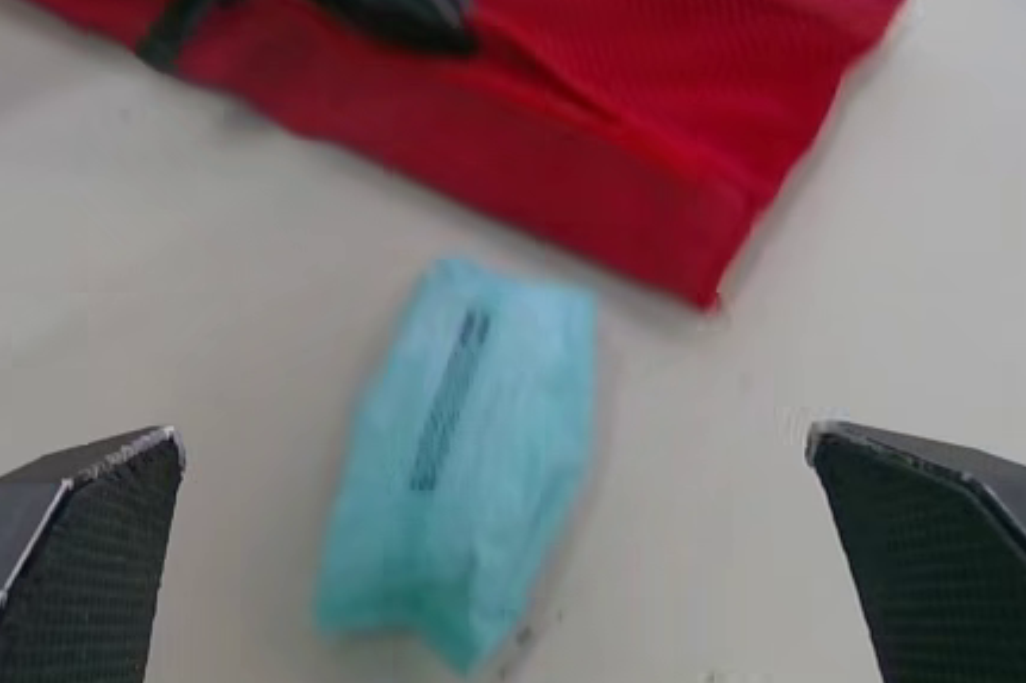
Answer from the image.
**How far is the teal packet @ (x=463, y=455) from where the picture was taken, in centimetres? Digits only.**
18.9

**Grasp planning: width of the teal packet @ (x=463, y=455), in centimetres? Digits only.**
5.1

